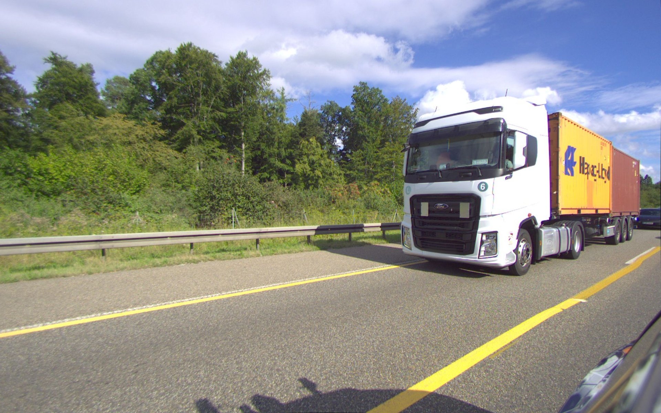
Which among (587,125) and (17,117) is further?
(17,117)

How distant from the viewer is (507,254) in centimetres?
664

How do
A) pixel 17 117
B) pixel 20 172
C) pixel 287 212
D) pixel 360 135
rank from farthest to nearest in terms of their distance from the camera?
pixel 360 135 → pixel 17 117 → pixel 287 212 → pixel 20 172

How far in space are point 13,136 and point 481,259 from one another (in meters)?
66.3

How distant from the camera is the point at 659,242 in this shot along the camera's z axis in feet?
45.0

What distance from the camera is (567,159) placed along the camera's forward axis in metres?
9.05

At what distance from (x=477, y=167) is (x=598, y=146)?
7.28 metres

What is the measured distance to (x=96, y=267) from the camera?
731cm

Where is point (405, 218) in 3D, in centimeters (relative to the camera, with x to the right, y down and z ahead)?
(195, 38, 835)

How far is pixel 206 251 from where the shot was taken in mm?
10173

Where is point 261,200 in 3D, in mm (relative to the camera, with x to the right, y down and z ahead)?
(-3472, -98, 18388)

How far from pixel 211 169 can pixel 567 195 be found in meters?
19.2

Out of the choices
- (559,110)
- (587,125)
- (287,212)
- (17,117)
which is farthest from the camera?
(17,117)

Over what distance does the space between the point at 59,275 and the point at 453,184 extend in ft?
27.0

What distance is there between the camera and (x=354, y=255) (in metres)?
9.85

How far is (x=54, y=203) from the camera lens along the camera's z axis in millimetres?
14896

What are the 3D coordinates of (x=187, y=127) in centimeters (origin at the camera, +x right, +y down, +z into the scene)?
(-1899, -996, 4697)

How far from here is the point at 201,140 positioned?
60.2m

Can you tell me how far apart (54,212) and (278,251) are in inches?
359

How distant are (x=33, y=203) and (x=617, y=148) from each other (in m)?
21.9

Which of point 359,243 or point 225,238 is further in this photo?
point 359,243

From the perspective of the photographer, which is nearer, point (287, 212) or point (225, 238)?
point (225, 238)

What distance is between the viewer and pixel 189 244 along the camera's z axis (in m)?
10.8
